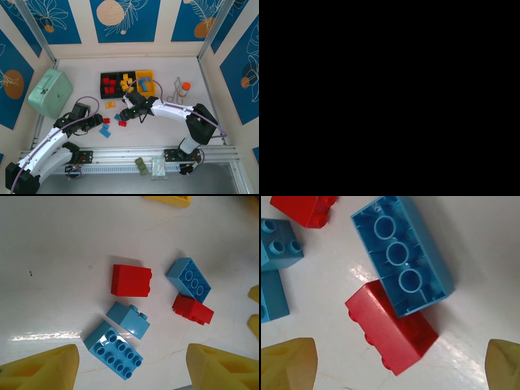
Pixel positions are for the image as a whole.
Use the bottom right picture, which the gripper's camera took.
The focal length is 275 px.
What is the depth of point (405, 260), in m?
0.145
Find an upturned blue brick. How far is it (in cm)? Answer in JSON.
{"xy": [402, 252], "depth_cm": 14.9}
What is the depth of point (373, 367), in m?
0.183
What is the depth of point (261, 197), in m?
0.217
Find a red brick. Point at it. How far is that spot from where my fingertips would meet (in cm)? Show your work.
Where the fingertips would meet: pixel (401, 352), depth ≈ 9.4 cm
Red brick: pixel (392, 327), depth ≈ 14.1 cm
Forward = object depth - fingertip depth = 14.1 - 9.4 = 4.7 cm
Right of the fingertips ≈ -0.4 cm
Down from the fingertips ≈ 0.4 cm
Straight-line distance = √(forward² + right² + down²) = √(4.7² + (-0.4)² + 0.4²) = 4.7 cm
